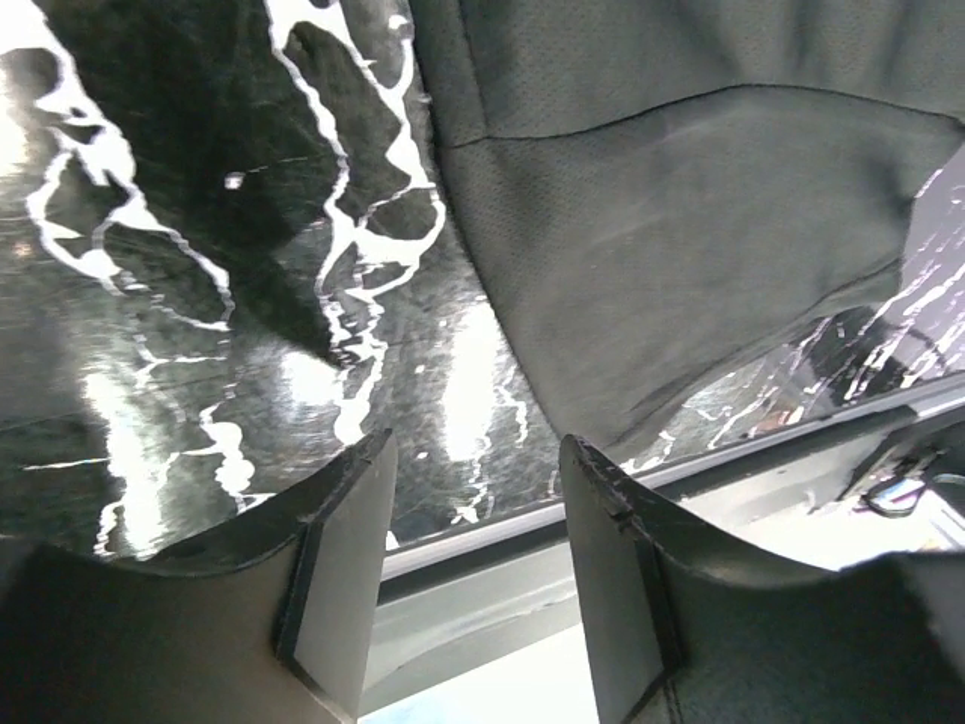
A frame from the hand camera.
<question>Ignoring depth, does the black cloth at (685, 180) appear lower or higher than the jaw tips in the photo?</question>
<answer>The black cloth at (685, 180) is higher in the photo.</answer>
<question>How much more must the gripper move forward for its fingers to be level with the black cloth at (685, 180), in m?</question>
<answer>Looks like 0.059 m.</answer>
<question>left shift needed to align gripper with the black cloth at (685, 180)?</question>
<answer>No.</answer>
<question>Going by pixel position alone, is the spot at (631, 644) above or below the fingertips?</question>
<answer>The spot at (631, 644) appears below the fingertips in the image.</answer>
